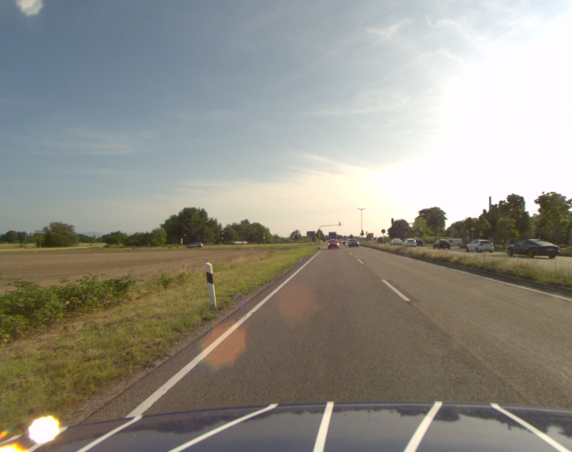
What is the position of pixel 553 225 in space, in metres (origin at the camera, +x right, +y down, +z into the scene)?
(28.28, -0.15, 30.01)

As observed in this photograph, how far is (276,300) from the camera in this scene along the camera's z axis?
8.85 m

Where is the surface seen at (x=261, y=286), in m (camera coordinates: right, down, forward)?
(-0.78, 2.20, 11.67)

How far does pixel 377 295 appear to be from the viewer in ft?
29.0

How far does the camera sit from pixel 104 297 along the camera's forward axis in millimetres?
9350

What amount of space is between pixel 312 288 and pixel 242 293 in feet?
7.50

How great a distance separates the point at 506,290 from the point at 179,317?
352 inches

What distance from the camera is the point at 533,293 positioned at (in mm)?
7767

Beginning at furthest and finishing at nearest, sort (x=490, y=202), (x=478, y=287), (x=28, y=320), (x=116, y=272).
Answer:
(x=490, y=202)
(x=116, y=272)
(x=478, y=287)
(x=28, y=320)

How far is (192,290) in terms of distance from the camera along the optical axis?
40.1 ft

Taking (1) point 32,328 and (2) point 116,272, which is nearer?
(1) point 32,328

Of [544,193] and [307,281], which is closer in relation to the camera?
[307,281]

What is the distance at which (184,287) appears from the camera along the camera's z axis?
14514 mm

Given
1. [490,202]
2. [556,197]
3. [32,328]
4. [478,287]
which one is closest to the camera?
[32,328]

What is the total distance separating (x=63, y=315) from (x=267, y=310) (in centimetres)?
513

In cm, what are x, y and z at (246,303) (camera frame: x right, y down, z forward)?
(-101, 212, 894)

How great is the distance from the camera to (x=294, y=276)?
47.6 ft

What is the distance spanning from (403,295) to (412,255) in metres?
15.5

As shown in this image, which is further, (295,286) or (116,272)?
(116,272)

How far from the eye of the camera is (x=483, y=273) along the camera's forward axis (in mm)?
11207

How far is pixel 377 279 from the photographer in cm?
1216

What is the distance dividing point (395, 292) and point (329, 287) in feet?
8.03

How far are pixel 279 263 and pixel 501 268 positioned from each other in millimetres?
14566
